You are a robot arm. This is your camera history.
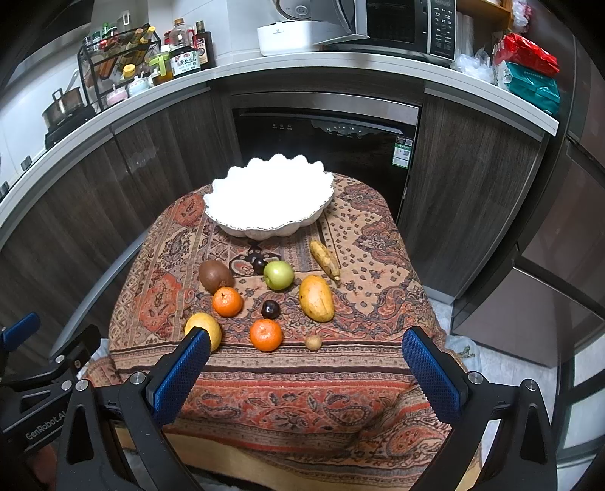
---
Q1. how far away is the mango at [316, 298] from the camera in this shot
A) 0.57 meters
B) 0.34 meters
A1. B)

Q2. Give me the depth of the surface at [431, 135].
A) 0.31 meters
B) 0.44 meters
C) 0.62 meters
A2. B)

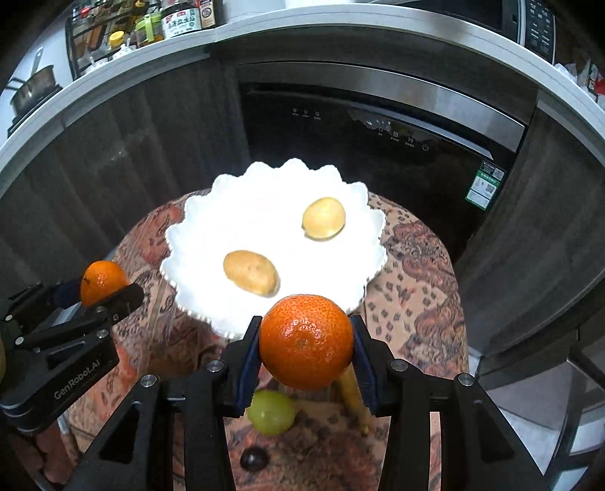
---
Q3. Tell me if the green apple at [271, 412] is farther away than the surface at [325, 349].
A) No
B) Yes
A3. B)

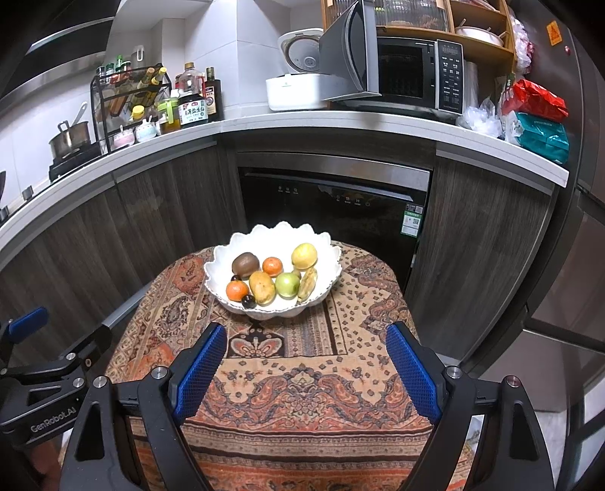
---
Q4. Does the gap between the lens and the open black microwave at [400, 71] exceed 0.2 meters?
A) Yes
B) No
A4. A)

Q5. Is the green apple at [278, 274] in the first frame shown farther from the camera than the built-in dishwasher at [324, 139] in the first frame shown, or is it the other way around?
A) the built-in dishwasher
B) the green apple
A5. A)

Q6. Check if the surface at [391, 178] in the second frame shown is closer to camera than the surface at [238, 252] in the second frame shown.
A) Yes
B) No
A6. B)

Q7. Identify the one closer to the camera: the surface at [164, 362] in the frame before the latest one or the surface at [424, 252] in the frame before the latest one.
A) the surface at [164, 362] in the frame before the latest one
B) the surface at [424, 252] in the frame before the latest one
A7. A)

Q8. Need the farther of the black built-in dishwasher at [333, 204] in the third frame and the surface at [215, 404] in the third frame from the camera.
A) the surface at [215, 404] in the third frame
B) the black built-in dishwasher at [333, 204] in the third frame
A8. B)

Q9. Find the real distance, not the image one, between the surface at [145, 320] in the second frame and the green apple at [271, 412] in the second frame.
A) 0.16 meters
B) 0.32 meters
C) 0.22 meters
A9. C)

